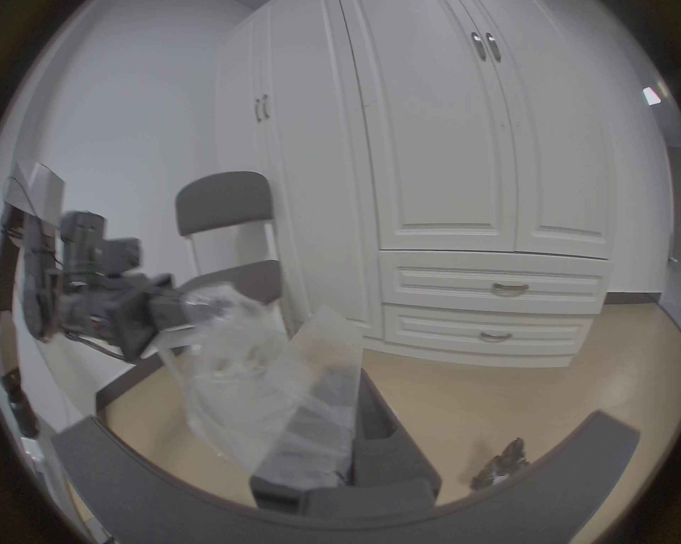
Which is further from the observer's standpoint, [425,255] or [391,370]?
[391,370]

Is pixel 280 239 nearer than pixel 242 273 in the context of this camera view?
No

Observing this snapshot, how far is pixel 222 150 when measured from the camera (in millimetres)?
723

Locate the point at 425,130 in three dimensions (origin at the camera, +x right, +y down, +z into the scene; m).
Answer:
(0.226, -0.377, 0.384)

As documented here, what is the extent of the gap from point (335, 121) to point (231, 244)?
813mm

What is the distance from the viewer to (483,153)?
34.3cm

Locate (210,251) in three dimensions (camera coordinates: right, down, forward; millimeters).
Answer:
(-703, -115, 868)

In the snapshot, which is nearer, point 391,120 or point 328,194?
point 391,120

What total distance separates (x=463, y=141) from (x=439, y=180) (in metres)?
0.12

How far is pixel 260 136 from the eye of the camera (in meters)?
0.60

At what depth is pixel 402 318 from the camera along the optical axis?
0.62 m

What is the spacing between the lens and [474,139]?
13.39 inches

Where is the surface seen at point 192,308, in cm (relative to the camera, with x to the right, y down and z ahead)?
(-12.8, 3.1, 13.0)

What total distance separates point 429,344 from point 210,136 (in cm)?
141.0

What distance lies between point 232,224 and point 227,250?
375mm

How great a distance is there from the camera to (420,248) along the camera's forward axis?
51.2 cm

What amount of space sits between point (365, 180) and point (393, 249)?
22.5cm

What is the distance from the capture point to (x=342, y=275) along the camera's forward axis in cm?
67.3

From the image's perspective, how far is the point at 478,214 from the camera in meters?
0.41

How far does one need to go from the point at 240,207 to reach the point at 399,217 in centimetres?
56.4

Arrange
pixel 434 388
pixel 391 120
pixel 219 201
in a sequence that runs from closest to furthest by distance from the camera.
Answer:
pixel 391 120
pixel 434 388
pixel 219 201

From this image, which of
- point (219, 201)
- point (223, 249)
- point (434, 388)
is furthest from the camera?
point (223, 249)

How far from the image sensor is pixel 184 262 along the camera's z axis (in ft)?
2.57
